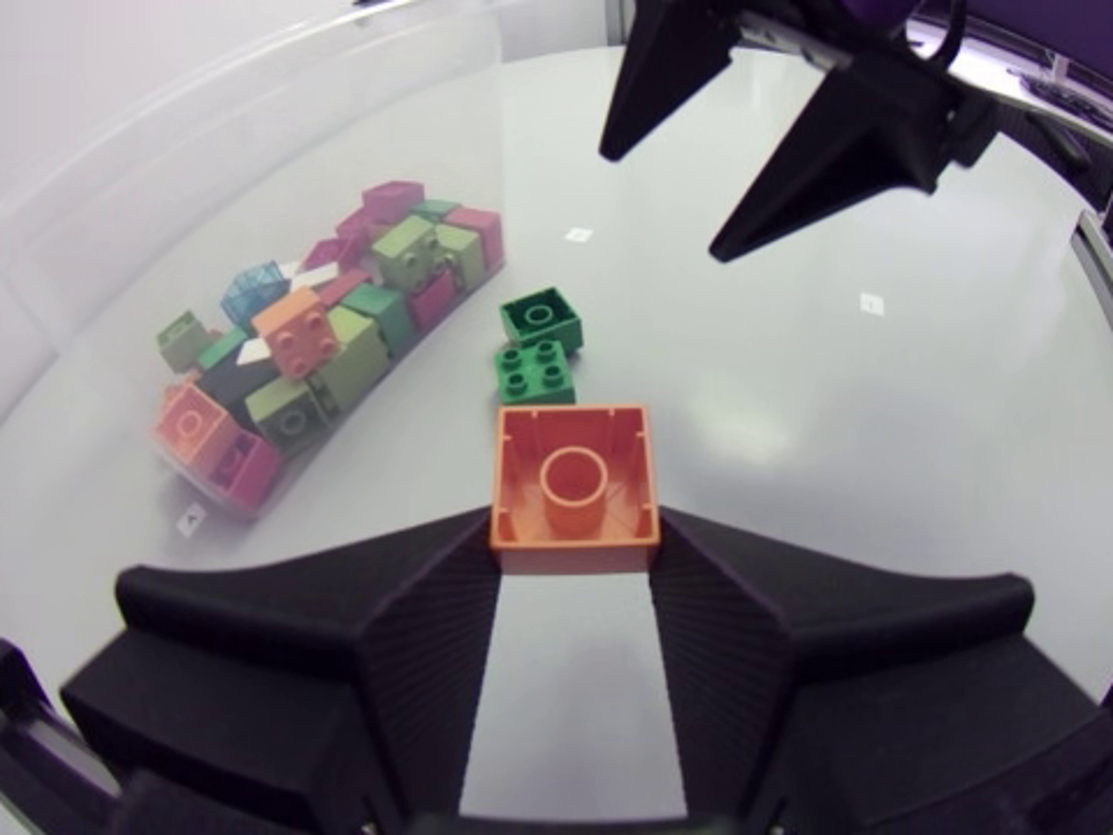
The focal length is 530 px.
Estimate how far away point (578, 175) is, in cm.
41.6
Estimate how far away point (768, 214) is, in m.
0.148
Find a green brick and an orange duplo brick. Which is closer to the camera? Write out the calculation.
Green brick: pixel (536, 383), depth ≈ 22.8 cm
Orange duplo brick: pixel (573, 467), depth ≈ 10.1 cm
Compare the depths: 10.1 < 22.8
Closer to the camera: orange duplo brick
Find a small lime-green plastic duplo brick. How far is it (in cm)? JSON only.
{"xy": [186, 339], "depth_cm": 15.1}
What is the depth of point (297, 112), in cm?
15.2
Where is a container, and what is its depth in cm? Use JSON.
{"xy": [258, 242], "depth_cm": 16.5}
